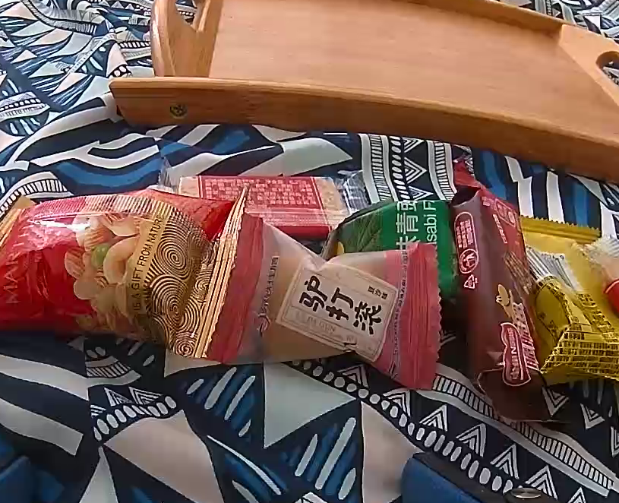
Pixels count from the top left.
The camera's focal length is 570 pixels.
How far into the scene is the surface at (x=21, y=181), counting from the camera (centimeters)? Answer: 20 centimeters.
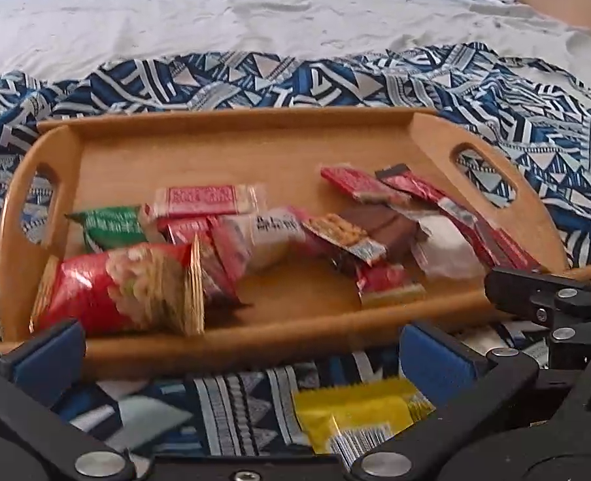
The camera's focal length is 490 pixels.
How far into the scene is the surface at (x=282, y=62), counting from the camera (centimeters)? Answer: 52 centimeters.
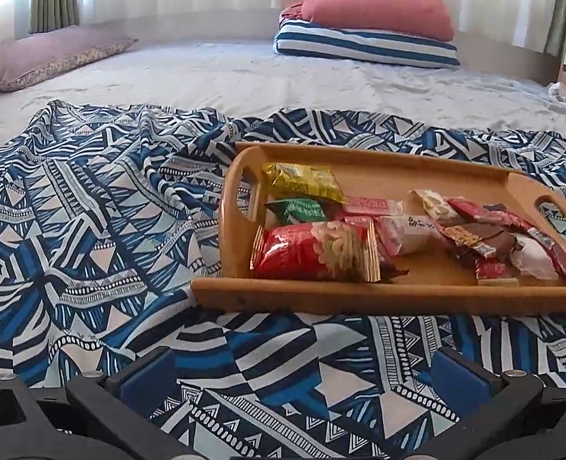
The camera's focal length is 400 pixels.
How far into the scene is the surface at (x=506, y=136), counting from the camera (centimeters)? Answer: 65 centimeters.
